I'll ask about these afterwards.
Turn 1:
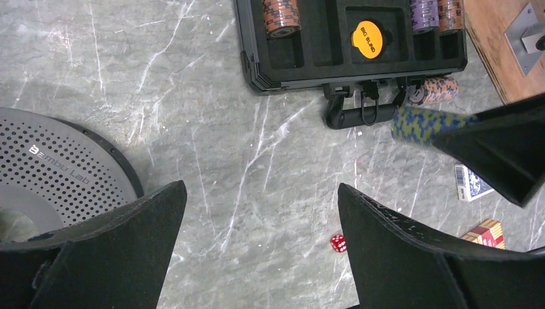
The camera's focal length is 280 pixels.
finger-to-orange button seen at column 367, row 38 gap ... 0.295 meters
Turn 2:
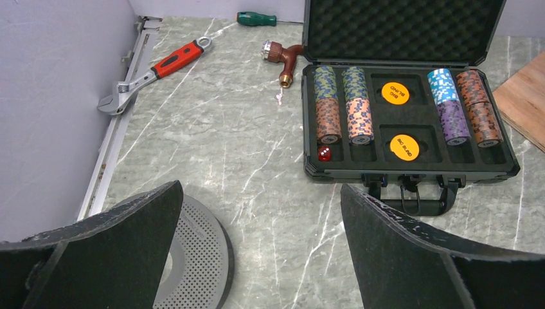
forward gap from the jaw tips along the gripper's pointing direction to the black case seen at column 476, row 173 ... 0.169 meters
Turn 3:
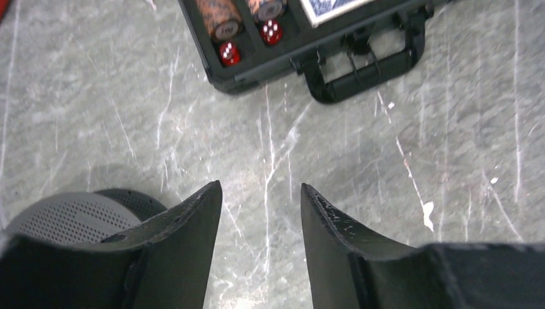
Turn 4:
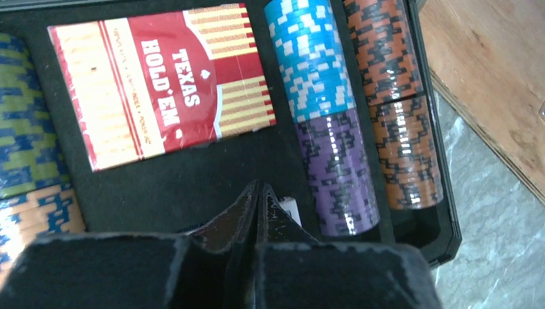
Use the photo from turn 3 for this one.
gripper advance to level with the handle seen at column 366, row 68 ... 0.192 meters
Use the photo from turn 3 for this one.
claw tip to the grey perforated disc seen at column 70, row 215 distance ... 0.246 meters
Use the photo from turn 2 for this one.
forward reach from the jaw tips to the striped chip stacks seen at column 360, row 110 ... 0.259 meters
